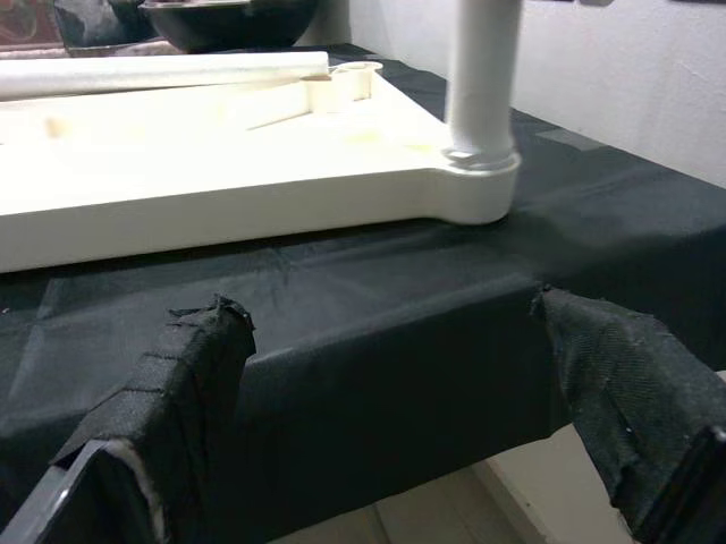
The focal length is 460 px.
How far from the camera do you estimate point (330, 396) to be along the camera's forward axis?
8.15 inches

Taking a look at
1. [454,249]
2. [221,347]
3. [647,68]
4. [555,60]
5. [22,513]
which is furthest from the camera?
[555,60]

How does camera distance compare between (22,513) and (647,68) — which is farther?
(647,68)

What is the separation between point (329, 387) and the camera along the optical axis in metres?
0.205

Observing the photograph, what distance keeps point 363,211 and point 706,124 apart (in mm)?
301

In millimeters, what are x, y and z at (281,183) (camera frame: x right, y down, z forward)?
(-46, -49, 248)

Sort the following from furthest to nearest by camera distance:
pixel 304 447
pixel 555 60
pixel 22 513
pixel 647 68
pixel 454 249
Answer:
1. pixel 555 60
2. pixel 647 68
3. pixel 454 249
4. pixel 304 447
5. pixel 22 513

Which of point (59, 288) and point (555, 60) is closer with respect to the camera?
point (59, 288)

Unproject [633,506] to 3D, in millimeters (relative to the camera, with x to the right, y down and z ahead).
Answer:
(42, 36, 70)

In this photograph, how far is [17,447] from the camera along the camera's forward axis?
17.0 cm

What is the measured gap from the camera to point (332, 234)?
0.278 metres

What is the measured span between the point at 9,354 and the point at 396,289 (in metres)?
0.180

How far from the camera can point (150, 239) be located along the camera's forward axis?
0.815ft

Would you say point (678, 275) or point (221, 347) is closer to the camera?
point (221, 347)

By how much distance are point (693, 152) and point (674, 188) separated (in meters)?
0.089

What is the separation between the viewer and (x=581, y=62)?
1.466 ft

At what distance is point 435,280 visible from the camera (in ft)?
0.775

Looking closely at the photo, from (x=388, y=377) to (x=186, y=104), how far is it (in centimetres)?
37.0

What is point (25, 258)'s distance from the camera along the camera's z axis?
0.233 m

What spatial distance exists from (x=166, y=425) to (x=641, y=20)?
18.90 inches

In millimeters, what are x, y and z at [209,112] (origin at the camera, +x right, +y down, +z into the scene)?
(-157, -160, 454)

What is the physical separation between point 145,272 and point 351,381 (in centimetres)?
13.2

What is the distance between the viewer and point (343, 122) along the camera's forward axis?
44.8cm
